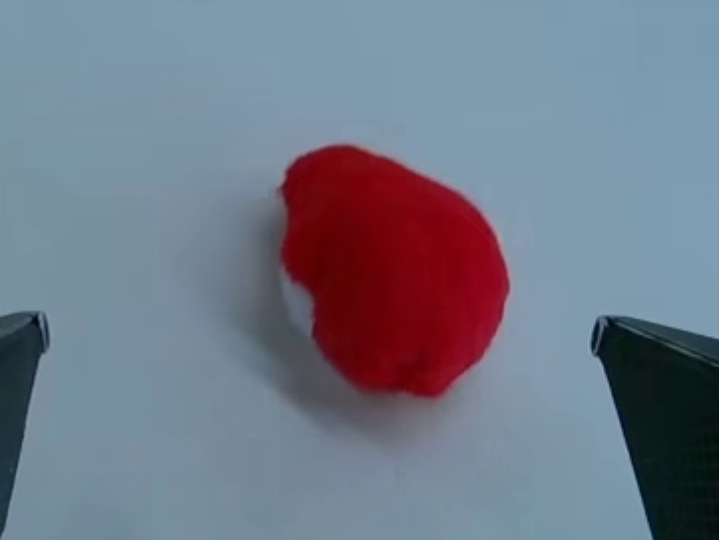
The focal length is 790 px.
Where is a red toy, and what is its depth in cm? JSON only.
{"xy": [397, 270], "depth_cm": 17.0}
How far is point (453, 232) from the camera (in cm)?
17.7
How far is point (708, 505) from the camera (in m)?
0.077
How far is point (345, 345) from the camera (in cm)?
17.2
